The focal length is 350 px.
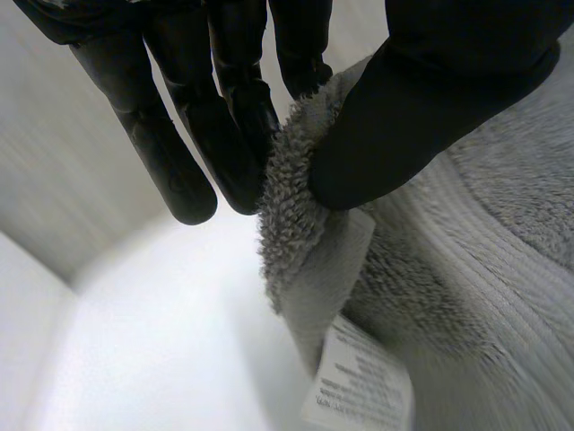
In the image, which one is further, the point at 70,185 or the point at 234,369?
the point at 70,185

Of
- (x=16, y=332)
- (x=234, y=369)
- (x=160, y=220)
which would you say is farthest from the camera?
(x=160, y=220)

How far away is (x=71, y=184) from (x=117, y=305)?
22.5 cm

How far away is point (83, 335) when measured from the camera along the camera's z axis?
45.1 cm

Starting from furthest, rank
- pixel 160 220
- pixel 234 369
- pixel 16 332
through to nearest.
pixel 160 220
pixel 16 332
pixel 234 369

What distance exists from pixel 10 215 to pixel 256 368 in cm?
49.7

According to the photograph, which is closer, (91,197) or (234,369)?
(234,369)

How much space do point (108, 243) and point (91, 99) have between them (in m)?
0.242

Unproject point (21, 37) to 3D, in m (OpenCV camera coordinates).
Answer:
(-0.350, -0.239, 0.460)

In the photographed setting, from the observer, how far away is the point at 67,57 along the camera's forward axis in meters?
0.486

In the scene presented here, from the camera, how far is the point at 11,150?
1.666 ft

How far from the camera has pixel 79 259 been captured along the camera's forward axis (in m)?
0.607

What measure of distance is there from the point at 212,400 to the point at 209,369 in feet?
0.102

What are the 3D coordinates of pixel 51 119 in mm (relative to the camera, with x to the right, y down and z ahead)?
(-345, -144, 509)

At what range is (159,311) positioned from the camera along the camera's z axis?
1.353 feet

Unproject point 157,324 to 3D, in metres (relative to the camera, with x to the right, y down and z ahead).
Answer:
(-0.147, 0.119, 0.395)

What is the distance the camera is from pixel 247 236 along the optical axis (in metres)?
0.441

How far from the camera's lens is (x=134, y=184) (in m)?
0.588

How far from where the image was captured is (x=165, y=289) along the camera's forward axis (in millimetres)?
441

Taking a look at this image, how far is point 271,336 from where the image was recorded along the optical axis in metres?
0.303

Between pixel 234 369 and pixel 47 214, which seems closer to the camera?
pixel 234 369

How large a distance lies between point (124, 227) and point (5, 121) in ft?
0.734

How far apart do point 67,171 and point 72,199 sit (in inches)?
1.90
